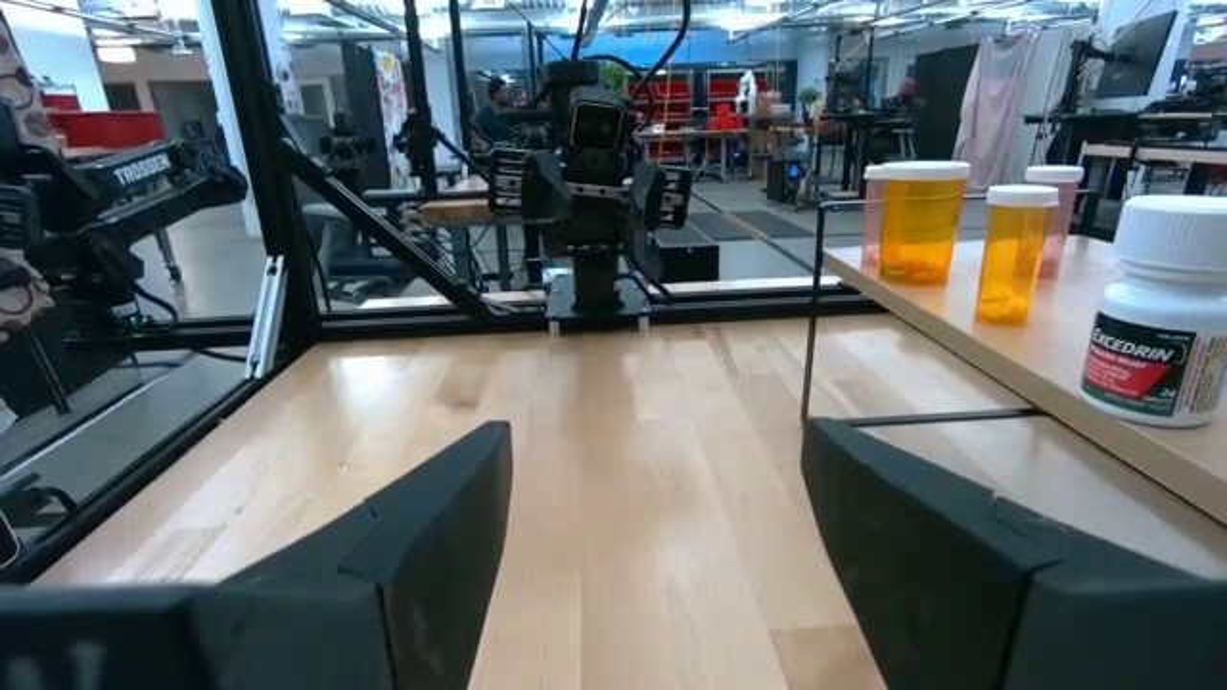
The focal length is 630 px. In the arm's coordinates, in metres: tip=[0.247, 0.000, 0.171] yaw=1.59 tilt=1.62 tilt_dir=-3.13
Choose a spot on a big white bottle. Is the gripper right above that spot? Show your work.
Big white bottle: at (1157, 328)
Where the gripper would land: below the picture
Gap right in the picture ≈ 0.152 m
Gap up in the picture ≈ 0.077 m
Picture right, in the arm's axes = (cos(yaw), sin(yaw)) = (cos(1.59), sin(1.59)) = (-0.019, 1.000)
Picture up, in the arm's axes = (-sin(yaw), cos(yaw)) = (-1.000, -0.019)
Move = gap right · picture right + gap up · picture up = 0.152 · (-0.019, 1.000) + 0.077 · (-1.000, -0.019) = (-0.080, 0.151) m
Target = tip + move = (0.247, 0.000) + (-0.080, 0.151) = (0.167, 0.151) m
Distance to move = √((-0.080)² + 0.151²) = 0.171 m
Lined up (within 0.02 m)? 0.171 ≥ 0.02, so no
